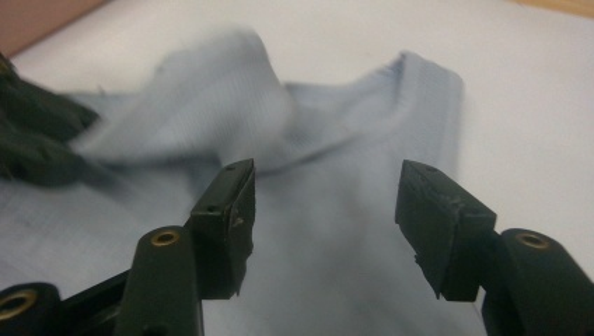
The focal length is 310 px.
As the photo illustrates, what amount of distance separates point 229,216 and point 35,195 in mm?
191

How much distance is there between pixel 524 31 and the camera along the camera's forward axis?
0.946ft

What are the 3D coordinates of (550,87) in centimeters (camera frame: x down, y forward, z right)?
(-6.5, 24.7, 20.7)

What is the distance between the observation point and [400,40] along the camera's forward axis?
28.8 cm

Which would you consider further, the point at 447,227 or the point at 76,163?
the point at 76,163

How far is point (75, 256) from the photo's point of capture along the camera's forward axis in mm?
177

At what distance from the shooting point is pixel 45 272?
172 millimetres

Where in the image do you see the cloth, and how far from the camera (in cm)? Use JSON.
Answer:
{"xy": [337, 236], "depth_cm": 18.8}

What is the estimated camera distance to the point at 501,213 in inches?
7.50

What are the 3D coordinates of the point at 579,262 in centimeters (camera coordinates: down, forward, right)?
(5.4, 17.3, 16.1)

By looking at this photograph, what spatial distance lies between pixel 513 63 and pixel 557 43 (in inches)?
2.09

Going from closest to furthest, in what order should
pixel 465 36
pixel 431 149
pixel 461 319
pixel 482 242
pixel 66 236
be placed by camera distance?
pixel 482 242, pixel 461 319, pixel 66 236, pixel 431 149, pixel 465 36

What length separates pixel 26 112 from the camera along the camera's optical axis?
0.19 meters

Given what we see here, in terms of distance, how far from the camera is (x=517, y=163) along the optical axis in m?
0.21

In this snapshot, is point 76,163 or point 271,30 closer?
point 76,163

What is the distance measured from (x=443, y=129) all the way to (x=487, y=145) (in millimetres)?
31

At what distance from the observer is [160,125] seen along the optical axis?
0.18 meters
